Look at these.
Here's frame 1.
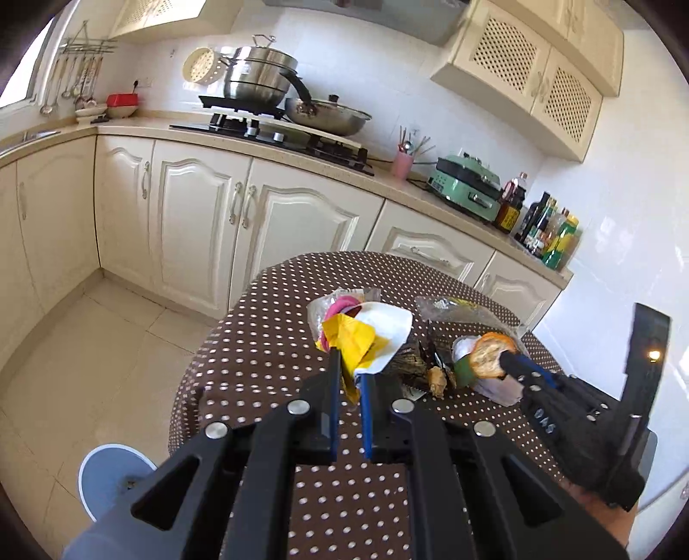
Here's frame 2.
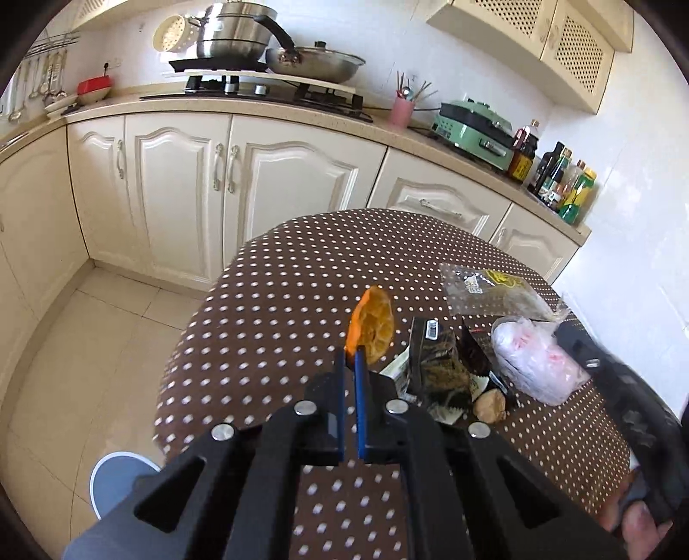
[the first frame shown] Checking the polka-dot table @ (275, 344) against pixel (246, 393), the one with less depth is pixel (246, 393).
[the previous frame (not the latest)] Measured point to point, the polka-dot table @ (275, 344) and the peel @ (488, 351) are 19 cm apart.
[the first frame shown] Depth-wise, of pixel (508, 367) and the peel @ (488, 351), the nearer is pixel (508, 367).
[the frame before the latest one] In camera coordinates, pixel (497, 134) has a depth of 102 cm.
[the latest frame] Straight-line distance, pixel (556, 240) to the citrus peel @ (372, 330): 96 cm.
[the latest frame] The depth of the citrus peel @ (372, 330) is 13 cm.
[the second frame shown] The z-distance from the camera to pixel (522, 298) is 25 cm.
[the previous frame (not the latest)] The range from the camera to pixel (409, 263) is 49 cm.
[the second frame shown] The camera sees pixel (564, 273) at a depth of 79 cm.
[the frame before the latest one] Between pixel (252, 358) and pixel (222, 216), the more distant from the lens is pixel (222, 216).
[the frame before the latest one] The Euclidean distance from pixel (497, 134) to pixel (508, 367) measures 136 cm.
